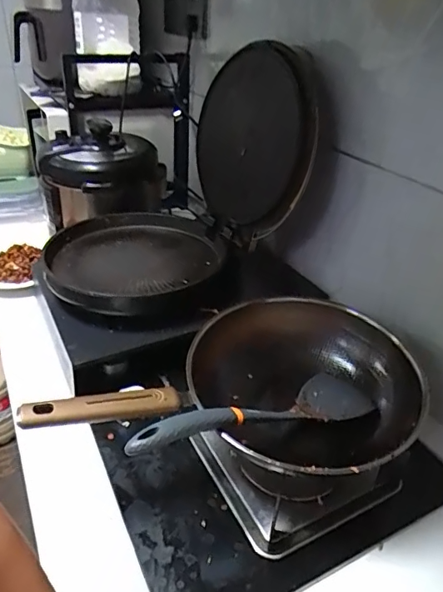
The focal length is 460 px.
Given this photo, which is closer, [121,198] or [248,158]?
[248,158]

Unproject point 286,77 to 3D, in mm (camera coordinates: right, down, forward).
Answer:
(105, -354, 753)

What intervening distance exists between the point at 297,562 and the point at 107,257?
1.948 ft

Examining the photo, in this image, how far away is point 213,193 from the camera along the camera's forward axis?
98.7 centimetres

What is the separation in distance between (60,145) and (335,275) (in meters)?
0.66

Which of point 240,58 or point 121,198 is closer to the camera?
point 240,58

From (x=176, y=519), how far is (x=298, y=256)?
57.7cm

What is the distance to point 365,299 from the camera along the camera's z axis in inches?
35.39

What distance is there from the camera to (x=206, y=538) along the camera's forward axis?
1.855 feet

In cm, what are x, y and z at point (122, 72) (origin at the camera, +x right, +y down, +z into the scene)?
(-24.7, -55.7, 115.8)

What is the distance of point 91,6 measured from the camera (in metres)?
1.14

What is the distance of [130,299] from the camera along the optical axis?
2.402ft

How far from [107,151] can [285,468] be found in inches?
32.57

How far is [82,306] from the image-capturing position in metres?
0.76

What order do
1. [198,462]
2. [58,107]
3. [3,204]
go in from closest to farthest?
[198,462] < [58,107] < [3,204]

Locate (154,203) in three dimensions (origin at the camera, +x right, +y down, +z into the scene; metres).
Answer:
(-0.149, -0.206, 1.029)

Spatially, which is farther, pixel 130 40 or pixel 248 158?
pixel 130 40

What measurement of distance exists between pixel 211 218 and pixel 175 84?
1.574 feet

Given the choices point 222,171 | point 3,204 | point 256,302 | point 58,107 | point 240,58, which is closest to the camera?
point 256,302

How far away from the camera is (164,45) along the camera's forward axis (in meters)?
1.20

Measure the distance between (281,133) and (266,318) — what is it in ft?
1.07

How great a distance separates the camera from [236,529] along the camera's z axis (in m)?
0.57

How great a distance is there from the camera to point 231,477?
632 millimetres
